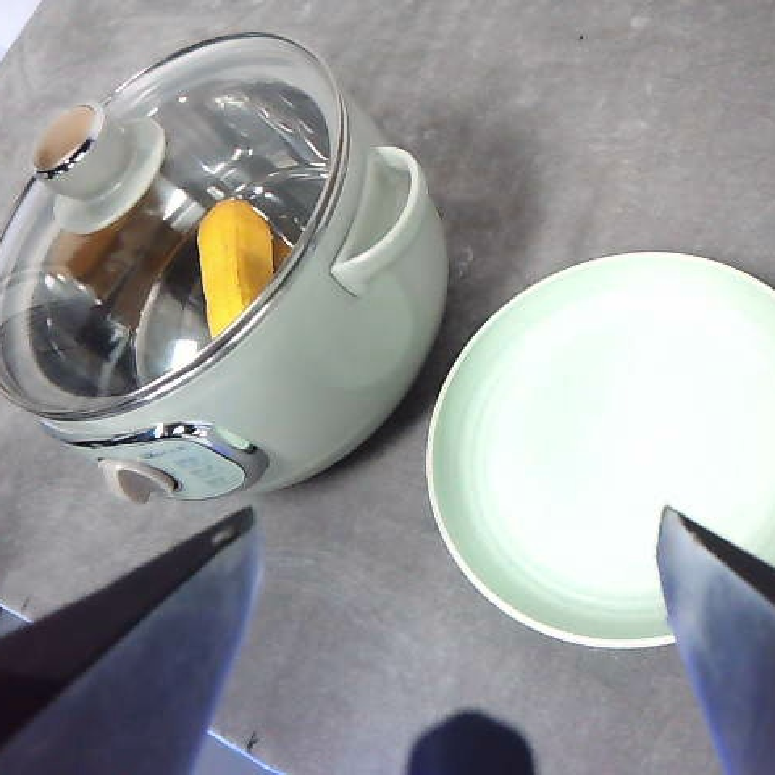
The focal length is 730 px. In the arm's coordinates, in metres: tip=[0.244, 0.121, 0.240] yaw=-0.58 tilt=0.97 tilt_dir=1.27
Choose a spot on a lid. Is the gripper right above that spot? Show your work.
Lid: at (94, 302)
Going straight down, the gripper lands at: (648, 707)
Gap right in the picture ≈ -0.284 m
Gap up in the picture ≈ 0.222 m
Picture right, in the arm's axes = (cos(yaw), sin(yaw)) = (cos(-0.58), sin(-0.58)) = (0.836, -0.548)
Picture up, in the arm's axes = (-sin(yaw), cos(yaw)) = (0.548, 0.836)
Move = gap right × picture right + gap up × picture up = -0.284 × (0.836, -0.548) + 0.222 × (0.548, 0.836) = (-0.116, 0.341) m
Goal = tip + move = (0.244, 0.121) + (-0.116, 0.341) = (0.128, 0.462) m
Length of the move = √((-0.116)² + 0.341²) = 0.360 m
Lined up (within 0.02 m)? 0.360 ≥ 0.02, so no
